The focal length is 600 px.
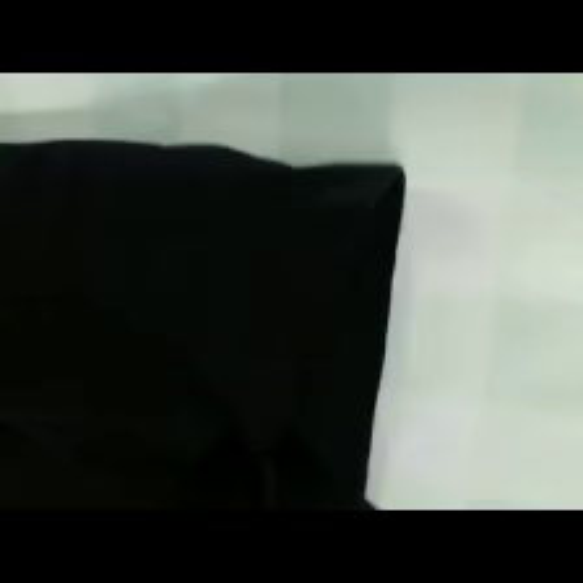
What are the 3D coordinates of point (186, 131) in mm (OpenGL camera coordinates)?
(-26, 75, -233)

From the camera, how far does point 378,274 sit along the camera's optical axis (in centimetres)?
22.1

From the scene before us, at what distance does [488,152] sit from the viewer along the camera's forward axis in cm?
19.5

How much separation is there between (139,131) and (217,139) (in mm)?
35

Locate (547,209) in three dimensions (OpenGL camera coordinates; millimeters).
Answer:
(95, 37, -193)

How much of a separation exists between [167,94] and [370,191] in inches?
3.44

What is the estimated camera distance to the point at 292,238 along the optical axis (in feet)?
0.738

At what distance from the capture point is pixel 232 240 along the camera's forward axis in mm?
230

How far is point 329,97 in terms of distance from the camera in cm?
20.9

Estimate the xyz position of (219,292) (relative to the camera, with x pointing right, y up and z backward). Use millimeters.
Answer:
(-13, 12, -234)

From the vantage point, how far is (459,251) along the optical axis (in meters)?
0.208

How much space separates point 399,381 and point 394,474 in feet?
0.138

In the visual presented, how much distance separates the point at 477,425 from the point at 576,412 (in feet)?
0.109

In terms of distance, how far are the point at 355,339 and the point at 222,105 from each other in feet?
0.334

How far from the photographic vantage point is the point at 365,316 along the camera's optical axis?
22.6 centimetres

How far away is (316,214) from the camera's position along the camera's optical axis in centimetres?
22.2

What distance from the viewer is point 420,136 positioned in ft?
0.660

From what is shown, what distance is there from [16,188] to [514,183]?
0.632ft
